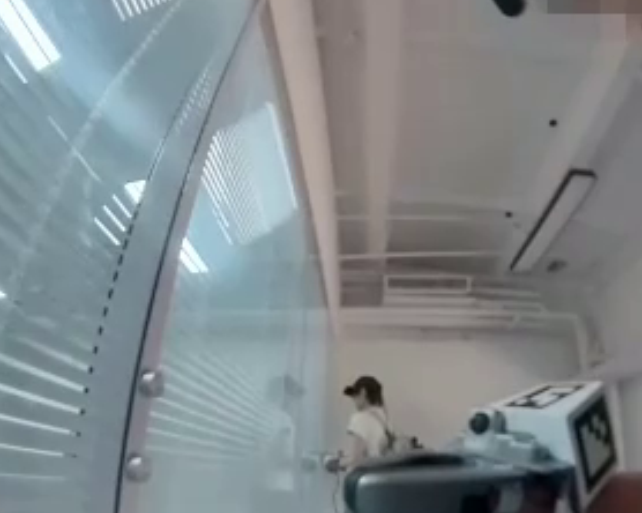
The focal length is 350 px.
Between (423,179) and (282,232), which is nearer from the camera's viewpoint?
(282,232)

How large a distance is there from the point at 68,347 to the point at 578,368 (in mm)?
4883

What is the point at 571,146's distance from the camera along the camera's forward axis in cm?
261.1

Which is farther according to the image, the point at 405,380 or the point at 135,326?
the point at 405,380

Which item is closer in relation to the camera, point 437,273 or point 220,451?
point 220,451

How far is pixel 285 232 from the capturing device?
1414mm

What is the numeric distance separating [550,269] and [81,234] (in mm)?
4332

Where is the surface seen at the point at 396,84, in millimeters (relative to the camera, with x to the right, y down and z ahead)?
(555, -1299, 2622)

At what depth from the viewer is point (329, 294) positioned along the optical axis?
2968 mm

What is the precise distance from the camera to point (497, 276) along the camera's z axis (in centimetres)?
424.5

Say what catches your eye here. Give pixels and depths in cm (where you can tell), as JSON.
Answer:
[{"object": "person", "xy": [366, 421]}, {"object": "ceiling light strip", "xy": [546, 216], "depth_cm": 260.9}]

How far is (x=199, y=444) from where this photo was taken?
0.533m

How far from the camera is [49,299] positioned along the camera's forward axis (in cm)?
28.9

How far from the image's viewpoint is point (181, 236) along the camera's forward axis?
1.691 feet

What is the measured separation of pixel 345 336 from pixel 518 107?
10.040 feet

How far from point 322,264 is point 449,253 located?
2121 millimetres

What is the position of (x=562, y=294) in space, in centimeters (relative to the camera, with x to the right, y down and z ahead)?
(304.2, 32.9, 399.1)

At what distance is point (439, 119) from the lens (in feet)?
9.412
